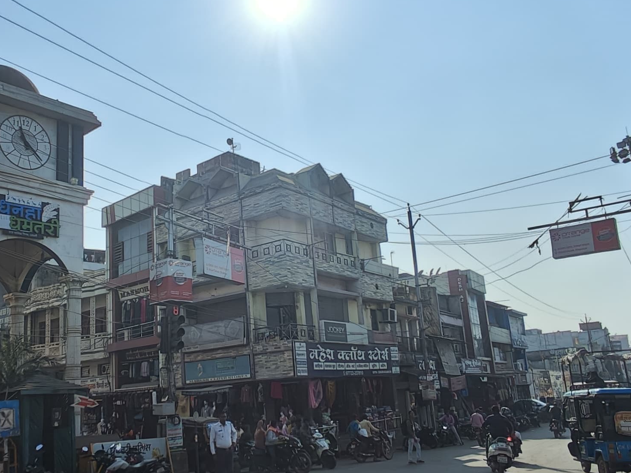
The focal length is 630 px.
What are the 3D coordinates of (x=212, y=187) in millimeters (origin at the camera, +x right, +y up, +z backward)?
(-5461, 2563, -32548)

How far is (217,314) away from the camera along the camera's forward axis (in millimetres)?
29905

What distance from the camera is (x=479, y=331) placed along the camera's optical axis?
49.7 meters

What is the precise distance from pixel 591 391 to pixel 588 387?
4362 millimetres

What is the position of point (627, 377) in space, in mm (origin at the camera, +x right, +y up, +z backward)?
(20671, -9446, -43954)

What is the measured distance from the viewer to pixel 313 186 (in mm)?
33856

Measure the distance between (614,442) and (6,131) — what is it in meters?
18.3

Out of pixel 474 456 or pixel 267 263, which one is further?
pixel 267 263

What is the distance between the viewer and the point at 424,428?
88.2 ft

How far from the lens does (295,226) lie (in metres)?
30.9

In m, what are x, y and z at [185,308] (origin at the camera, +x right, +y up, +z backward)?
(-6.37, -3.48, -29.94)

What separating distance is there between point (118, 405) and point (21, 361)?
13.4m

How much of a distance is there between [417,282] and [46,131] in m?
19.4

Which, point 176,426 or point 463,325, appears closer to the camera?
point 176,426

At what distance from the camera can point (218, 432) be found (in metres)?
13.4

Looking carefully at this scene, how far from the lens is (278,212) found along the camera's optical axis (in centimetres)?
2994

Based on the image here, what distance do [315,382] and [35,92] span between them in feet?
54.8

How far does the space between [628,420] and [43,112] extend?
18368 millimetres

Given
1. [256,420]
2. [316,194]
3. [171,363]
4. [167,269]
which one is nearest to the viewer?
[171,363]

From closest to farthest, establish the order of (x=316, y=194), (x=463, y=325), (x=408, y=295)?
(x=316, y=194) < (x=408, y=295) < (x=463, y=325)

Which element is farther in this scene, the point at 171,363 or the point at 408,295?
the point at 408,295

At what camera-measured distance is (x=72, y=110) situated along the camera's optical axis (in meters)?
20.5

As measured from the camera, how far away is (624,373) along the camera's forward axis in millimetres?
40921
